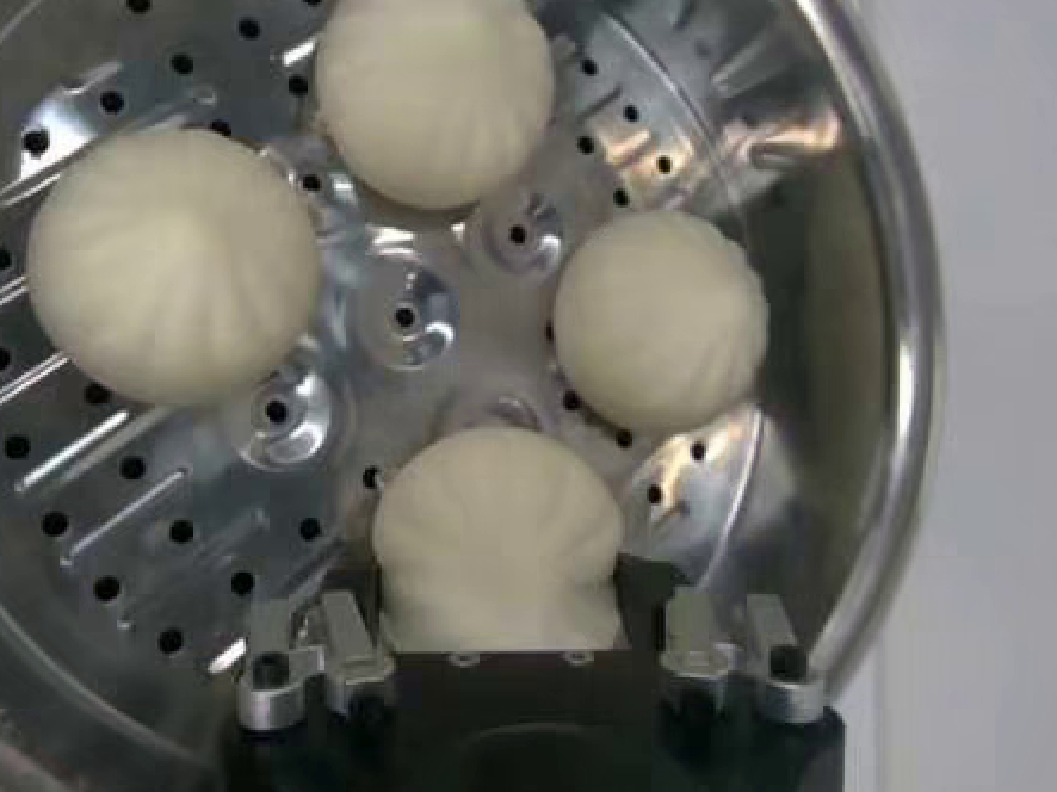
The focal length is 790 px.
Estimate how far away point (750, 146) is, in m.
0.282
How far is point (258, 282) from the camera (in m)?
0.201
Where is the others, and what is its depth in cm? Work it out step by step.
Location: (172, 263)
Edges: (70, 170), (278, 360)
Span in the image = sqrt((278 - 70)^2 + (360 - 170)^2) = 282 px
Actual span ≈ 6.8 cm
Depth = focal length * actual span / span in the image = 790 * 6.8 / 282 = 19.0 cm
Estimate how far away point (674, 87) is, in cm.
28.8
